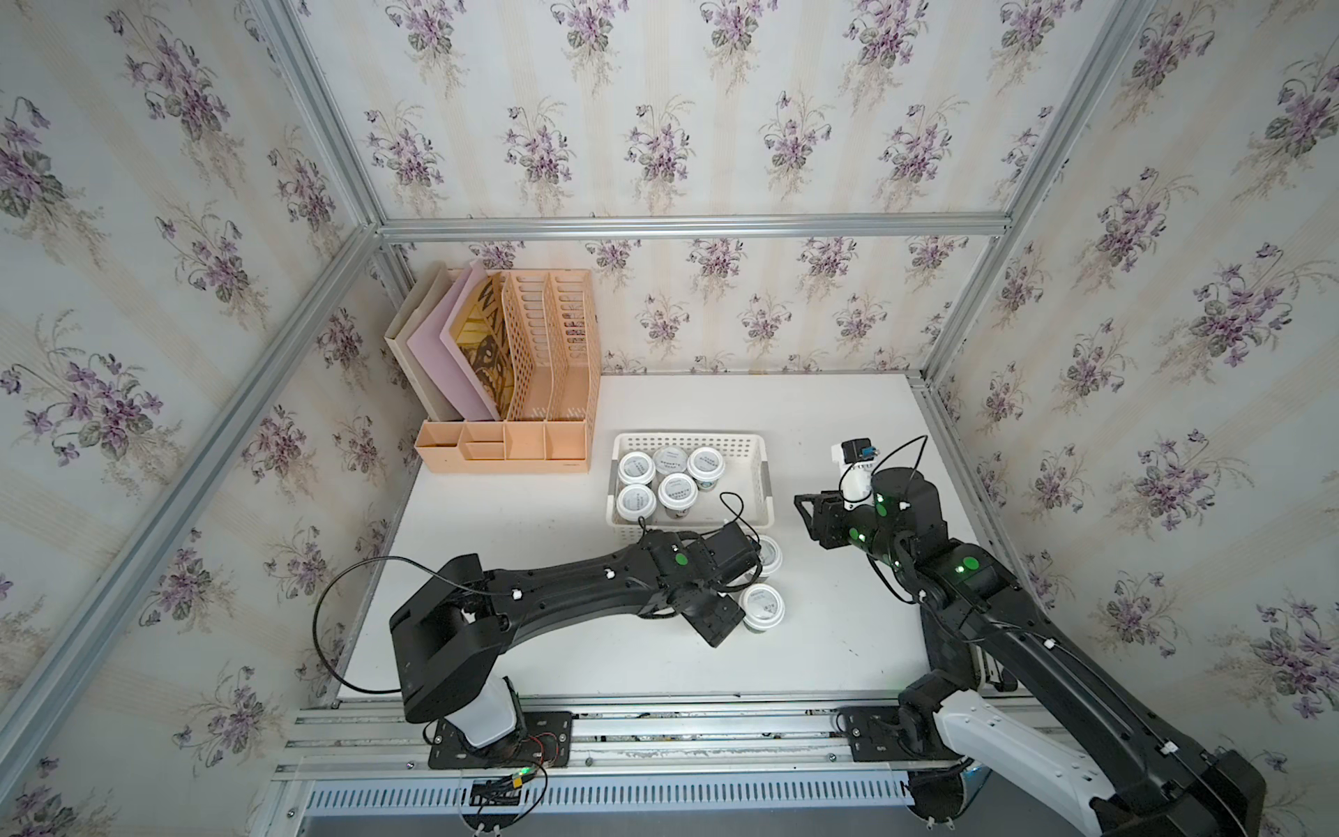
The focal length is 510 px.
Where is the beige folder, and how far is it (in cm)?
(433, 285), 95.5 cm
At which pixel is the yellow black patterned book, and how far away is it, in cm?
(480, 334), 99.5 cm
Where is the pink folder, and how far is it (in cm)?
(431, 340), 88.5 cm
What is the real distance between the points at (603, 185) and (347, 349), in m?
0.546
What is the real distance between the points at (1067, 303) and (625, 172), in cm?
81.2
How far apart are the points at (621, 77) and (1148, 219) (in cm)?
81.4
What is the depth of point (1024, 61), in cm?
79.4
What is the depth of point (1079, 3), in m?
0.738
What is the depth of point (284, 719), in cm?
74.6
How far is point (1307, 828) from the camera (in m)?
0.553
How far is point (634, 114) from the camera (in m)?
0.850
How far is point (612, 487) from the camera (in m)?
0.943
